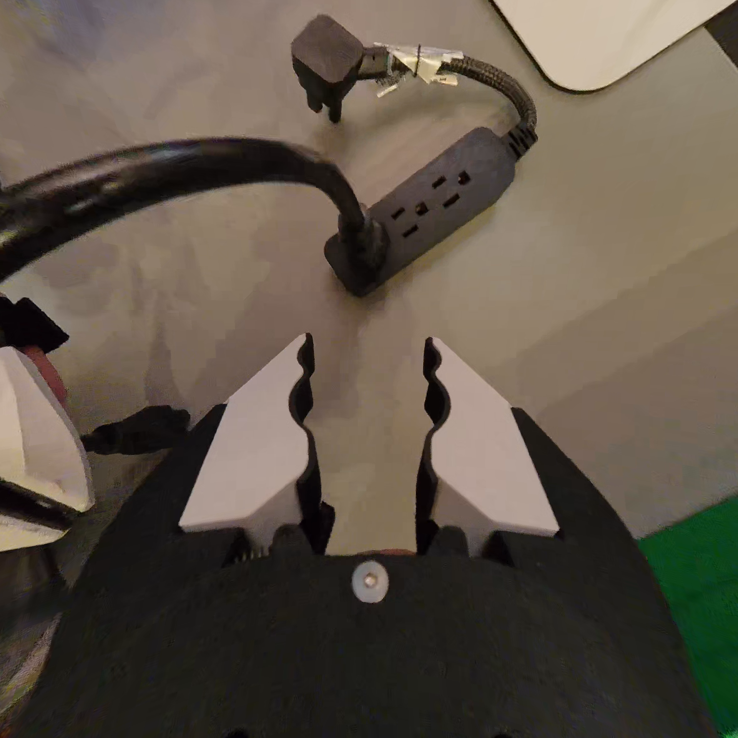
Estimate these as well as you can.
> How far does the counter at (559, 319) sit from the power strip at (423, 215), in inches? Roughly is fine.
4
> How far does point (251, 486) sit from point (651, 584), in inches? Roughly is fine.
3
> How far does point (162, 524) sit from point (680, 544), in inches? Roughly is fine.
10
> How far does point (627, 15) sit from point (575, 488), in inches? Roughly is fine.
11
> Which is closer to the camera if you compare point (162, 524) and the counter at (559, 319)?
point (162, 524)
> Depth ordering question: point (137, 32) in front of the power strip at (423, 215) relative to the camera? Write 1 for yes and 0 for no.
0
